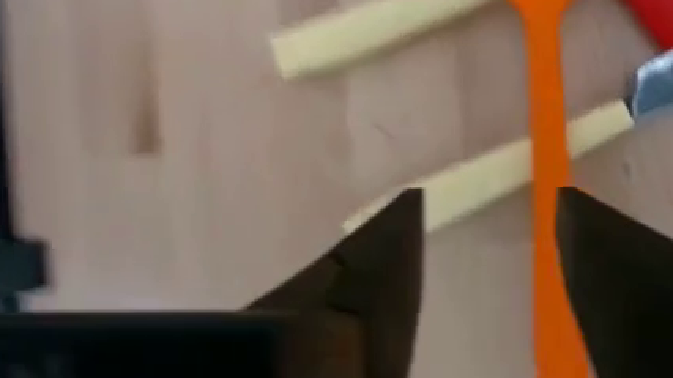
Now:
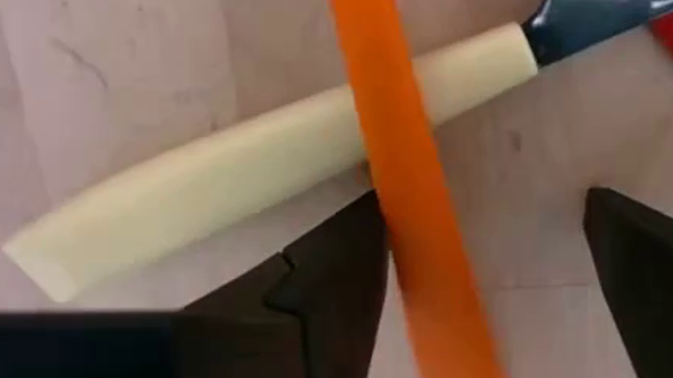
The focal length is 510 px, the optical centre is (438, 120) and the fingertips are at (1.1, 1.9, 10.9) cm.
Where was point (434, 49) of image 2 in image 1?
[574, 119]
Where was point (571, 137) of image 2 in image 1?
[661, 167]
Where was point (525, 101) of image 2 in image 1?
[630, 145]
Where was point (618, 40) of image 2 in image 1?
out of view
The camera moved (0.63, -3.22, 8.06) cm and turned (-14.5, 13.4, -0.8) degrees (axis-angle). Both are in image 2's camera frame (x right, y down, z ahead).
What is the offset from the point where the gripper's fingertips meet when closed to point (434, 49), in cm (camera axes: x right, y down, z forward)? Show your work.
Same point in image 1: (574, 119)
Lens distortion: small
Without the rotation = (574, 119) rotated by (14.5, -13.4, 0.8) degrees = (454, -10)
Parallax in y = -10 - 49 = -59 px
Pixels from centre = -10 - 120 = -130 px
Depth = (focal length × move down - pixels from centre × move ahead) / parallax = (510 × (-3.22) - (-130) × 8.06) / (-59) = (-1642.2 - (-1047.8)) / (-59) = -594.4 / (-59) = 10.1 cm
Right of the camera = (x - centre x) × depth / focal length = (434 - 438) × 10.1 / 510 = -0.1 cm
Down from the camera = (y - centre y) × depth / focal length = (49 - 120) × 10.1 / 510 = -1.4 cm
Offset = (right, down, depth) - fingertips = (-0.1, -1.4, 10.1) - (1.1, 1.9, 10.9) = (-1.2, -3.3, -0.8) cm
If I closed now, would that point be between the fingertips? no
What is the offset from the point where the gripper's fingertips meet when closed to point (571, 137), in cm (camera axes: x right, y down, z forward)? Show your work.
Same point in image 1: (661, 167)
Lens distortion: small
Without the rotation = (661, 167) rotated by (14.5, -13.4, 0.8) degrees = (531, 40)
Parallax in y = 40 - 137 = -97 px
Pixels from centre = 40 - 120 = -80 px
Depth = (focal length × move down - pixels from centre × move ahead) / parallax = (510 × (-3.22) - (-80) × 8.06) / (-97) = (-1642.2 - (-644.8)) / (-97) = -997.4 / (-97) = 10.3 cm
Right of the camera = (x - centre x) × depth / focal length = (571 - 438) × 10.3 / 510 = 2.7 cm
Down from the camera = (y - centre y) × depth / focal length = (137 - 120) × 10.3 / 510 = 0.3 cm
Offset = (right, down, depth) - fingertips = (2.7, 0.3, 10.3) - (1.1, 1.9, 10.9) = (1.6, -1.6, -0.6) cm
If I closed now, would that point be between the fingertips? maybe
